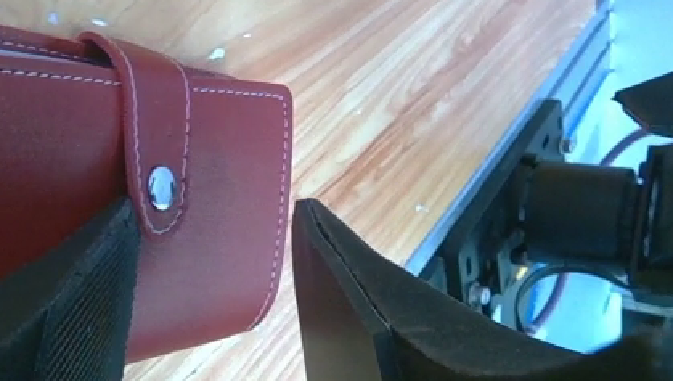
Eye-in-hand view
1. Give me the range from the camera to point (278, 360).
Its depth is about 25cm.
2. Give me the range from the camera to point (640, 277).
Its depth is about 40cm.
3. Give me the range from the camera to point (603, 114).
Its depth is about 68cm.
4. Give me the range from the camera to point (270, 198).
Its depth is about 19cm.
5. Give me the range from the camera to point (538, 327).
Its depth is about 52cm.
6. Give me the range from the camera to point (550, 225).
Its depth is about 43cm.
